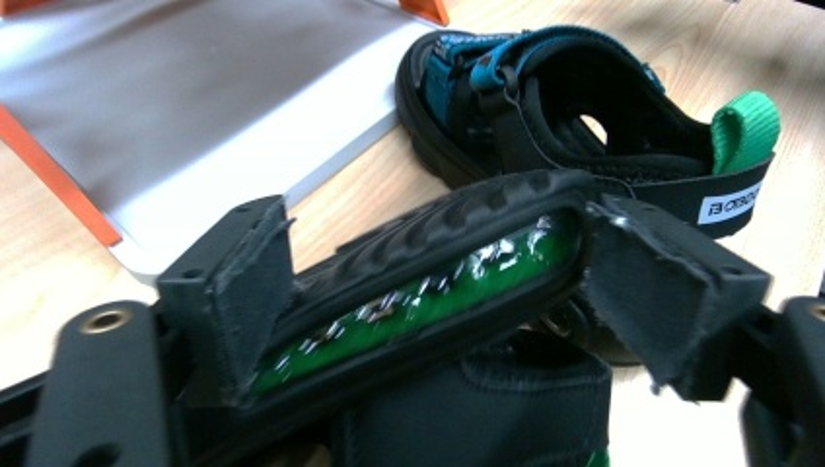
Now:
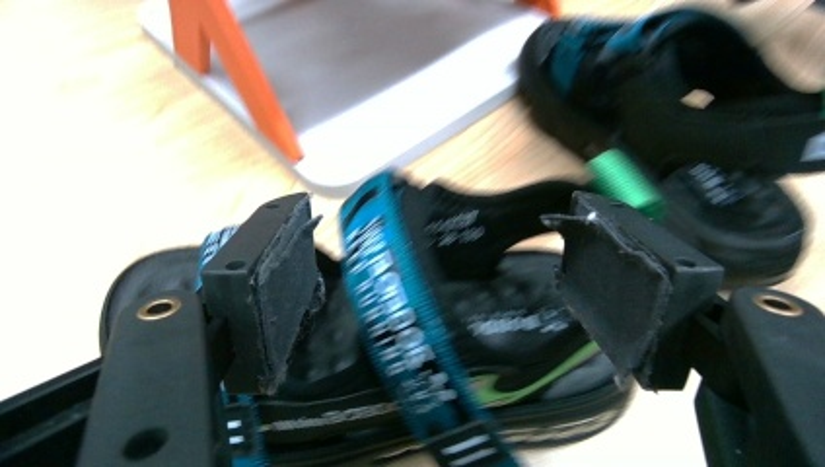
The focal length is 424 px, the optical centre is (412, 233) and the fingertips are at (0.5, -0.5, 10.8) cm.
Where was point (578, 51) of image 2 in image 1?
[449, 77]
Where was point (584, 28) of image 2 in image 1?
[452, 48]
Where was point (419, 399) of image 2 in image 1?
out of view
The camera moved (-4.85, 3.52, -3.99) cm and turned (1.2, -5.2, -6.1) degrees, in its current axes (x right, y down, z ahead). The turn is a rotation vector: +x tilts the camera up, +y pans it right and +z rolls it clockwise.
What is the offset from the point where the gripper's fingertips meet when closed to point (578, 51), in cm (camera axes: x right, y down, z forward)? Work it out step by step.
Same point in image 1: (449, 77)
Lens distortion: small
With the camera's turn undone = (449, 77) rotated by (-1.2, 5.2, 6.1) degrees = (504, 92)
Parallax in x = 504 - 578 = -74 px
Pixels from centre = 504 - 412 = 92 px
Depth = (focal length · move right - pixels from centre · move ahead) / parallax = (424 · (-4.85) - 92 · (-3.99)) / (-74) = (-2056.4 - (-367.08)) / (-74) = -1689.32 / (-74) = 22.8 cm
Right of the camera = (x - centre x) · depth / focal length = (578 - 412) · 22.8 / 424 = 8.9 cm
Down from the camera = (y - centre y) · depth / focal length = (51 - 233) · 22.8 / 424 = -9.8 cm
From the fingertips = (right, down, depth) - fingertips = (8.9, -9.8, 22.8) - (0.5, -0.5, 10.8) = (8.4, -9.3, 12.0) cm
Would the fingertips close on that exact spot? no
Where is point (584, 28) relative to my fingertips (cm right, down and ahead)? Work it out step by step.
Same point in image 1: (452, 48)
Lens distortion: small
With the camera's turn undone = (452, 48) rotated by (-1.2, 5.2, 6.1) degrees = (510, 63)
Parallax in x = 510 - 584 = -74 px
Pixels from centre = 510 - 412 = 98 px
Depth = (focal length · move right - pixels from centre · move ahead) / parallax = (424 · (-4.85) - 98 · (-3.99)) / (-74) = (-2056.4 - (-391.02)) / (-74) = -1665.38 / (-74) = 22.5 cm
Right of the camera ≈ 9.3 cm
Down from the camera ≈ -11.1 cm
From the fingertips = (right, down, depth) - fingertips = (9.3, -11.1, 22.5) - (0.5, -0.5, 10.8) = (8.8, -10.6, 11.7) cm
Would the fingertips close on that exact spot? no
